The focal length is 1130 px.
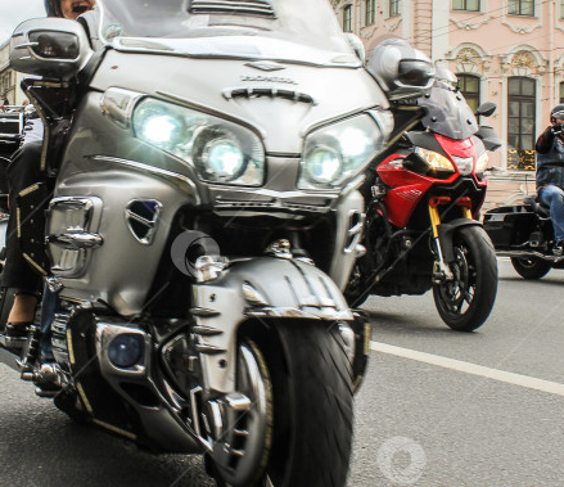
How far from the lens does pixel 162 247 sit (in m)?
2.84

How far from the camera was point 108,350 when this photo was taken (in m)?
2.88

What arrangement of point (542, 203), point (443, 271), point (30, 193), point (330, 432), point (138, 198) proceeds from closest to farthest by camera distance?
1. point (330, 432)
2. point (138, 198)
3. point (30, 193)
4. point (443, 271)
5. point (542, 203)

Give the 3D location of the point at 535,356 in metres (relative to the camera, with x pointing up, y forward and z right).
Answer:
(-0.59, 6.00, 1.33)

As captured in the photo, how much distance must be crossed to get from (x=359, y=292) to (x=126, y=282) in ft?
13.5

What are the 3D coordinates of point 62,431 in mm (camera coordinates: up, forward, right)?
(-667, 4050, -783)

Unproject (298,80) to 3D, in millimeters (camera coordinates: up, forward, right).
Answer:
(417, 2860, 43)

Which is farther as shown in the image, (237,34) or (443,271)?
(443,271)

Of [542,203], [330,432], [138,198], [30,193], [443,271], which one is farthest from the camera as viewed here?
[542,203]

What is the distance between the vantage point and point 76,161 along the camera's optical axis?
314 centimetres

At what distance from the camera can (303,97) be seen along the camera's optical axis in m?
2.82

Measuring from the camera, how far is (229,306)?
2.55 m

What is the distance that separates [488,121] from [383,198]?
32.4 meters

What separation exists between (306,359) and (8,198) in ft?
5.74

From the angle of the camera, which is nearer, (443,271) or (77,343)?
(77,343)

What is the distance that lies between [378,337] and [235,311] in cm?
436

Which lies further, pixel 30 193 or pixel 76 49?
pixel 30 193

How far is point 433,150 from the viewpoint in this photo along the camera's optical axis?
7.01 m

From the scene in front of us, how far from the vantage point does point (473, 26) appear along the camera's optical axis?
3836 centimetres

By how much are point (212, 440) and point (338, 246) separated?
657 mm

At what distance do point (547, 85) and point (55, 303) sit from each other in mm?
38021

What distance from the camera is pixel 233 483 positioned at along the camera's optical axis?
2.60 meters

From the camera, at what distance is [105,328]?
2906 millimetres
